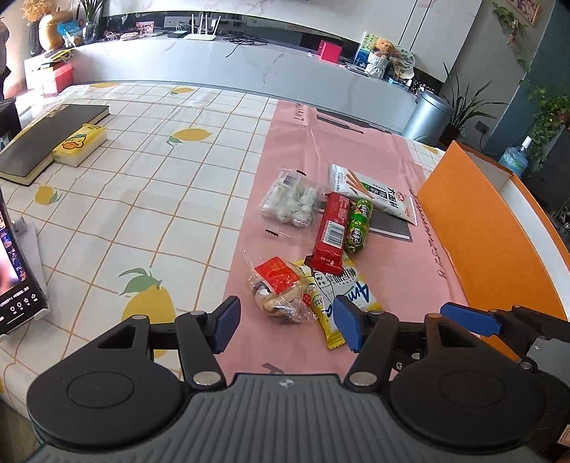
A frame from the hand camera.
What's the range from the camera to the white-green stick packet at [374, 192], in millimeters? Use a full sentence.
The distance between the lens and the white-green stick packet at [374, 192] is 345mm.
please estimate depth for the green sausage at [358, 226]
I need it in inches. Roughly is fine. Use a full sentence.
The camera sees the green sausage at [358, 226] at a depth of 11in.
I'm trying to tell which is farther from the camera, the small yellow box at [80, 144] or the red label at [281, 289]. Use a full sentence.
Ranking the small yellow box at [80, 144] and the red label at [281, 289] by depth, the farther comes out as the small yellow box.
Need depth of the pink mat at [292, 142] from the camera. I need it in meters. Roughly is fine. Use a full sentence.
The pink mat at [292, 142] appears at a camera distance of 0.39m.
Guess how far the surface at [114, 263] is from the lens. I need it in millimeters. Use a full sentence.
The surface at [114, 263] has a depth from the camera of 200mm.
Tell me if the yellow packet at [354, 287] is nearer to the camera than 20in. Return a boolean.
True
